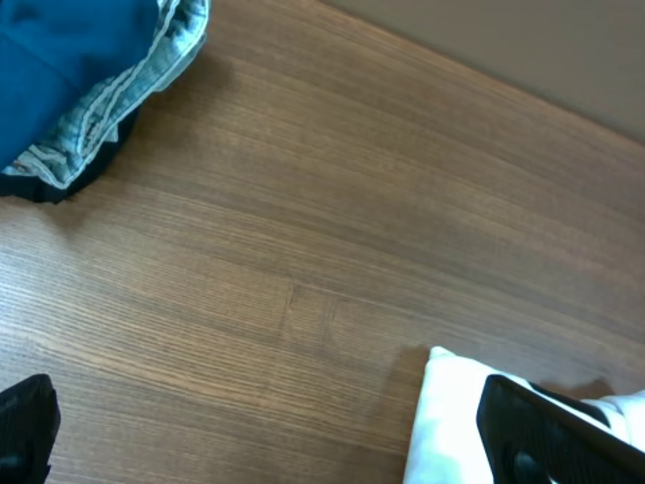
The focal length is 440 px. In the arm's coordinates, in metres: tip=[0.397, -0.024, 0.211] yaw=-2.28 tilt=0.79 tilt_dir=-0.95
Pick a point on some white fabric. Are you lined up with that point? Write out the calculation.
White fabric: pixel (642, 414)
Where the gripper would land if it went straight down: (191, 385)
Gap right in the picture ≈ 0.333 m
Gap up in the picture ≈ -0.018 m
Picture right, in the arm's axes = (cos(yaw), sin(yaw)) = (cos(-2.28), sin(-2.28)) = (-0.651, -0.759)
Picture up, in the arm's axes = (-sin(yaw), cos(yaw)) = (0.759, -0.651)
Move = gap right × picture right + gap up × picture up = 0.333 × (-0.651, -0.759) + (-0.018) × (0.759, -0.651) = (-0.230, -0.241) m
Target = tip + move = (0.397, -0.024) + (-0.230, -0.241) = (0.167, -0.265) m
Length of the move = √((-0.230)² + (-0.241)²) = 0.333 m
Lined up (within 0.02 m)? 0.333 ≥ 0.02, so no
